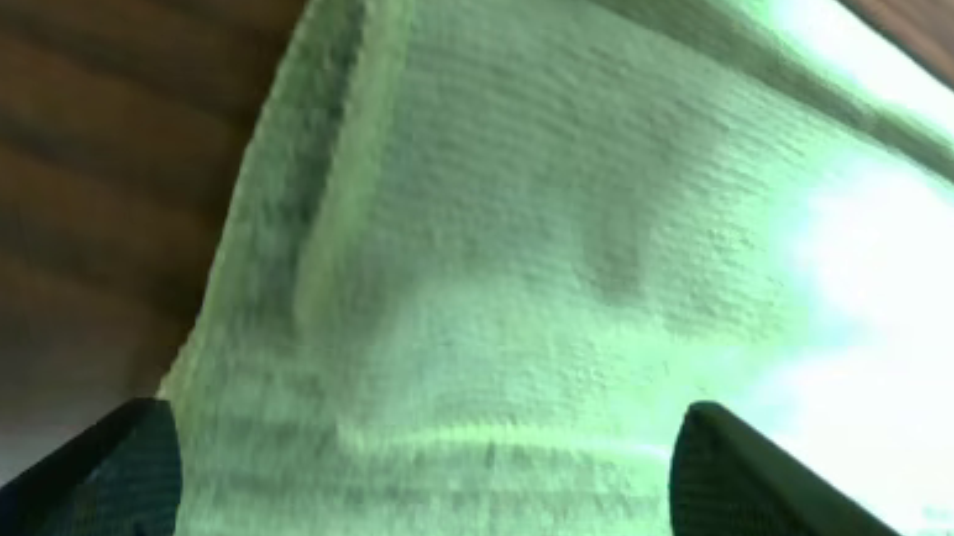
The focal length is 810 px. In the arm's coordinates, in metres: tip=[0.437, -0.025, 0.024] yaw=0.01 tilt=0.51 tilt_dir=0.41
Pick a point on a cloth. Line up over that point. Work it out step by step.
Cloth: pixel (624, 198)
Spot straight below the gripper: (346, 365)
Gap right in the picture ≈ 0.045 m
Gap up in the picture ≈ 0.019 m
Picture right, in the arm's axes = (cos(yaw), sin(yaw)) = (cos(0.01), sin(0.01)) = (1.000, 0.010)
Picture up, in the arm's axes = (-sin(yaw), cos(yaw)) = (-0.010, 1.000)
Move = gap right × picture right + gap up × picture up = 0.045 × (1.000, 0.010) + 0.019 × (-0.010, 1.000) = (0.045, 0.019) m
New position = tip + move = (0.437, -0.025) + (0.045, 0.019) = (0.482, -0.006) m
Length of the move = √(0.045² + 0.019²) = 0.049 m
Lined up to begin with (within 0.02 m)? 0.049 ≥ 0.02, so no
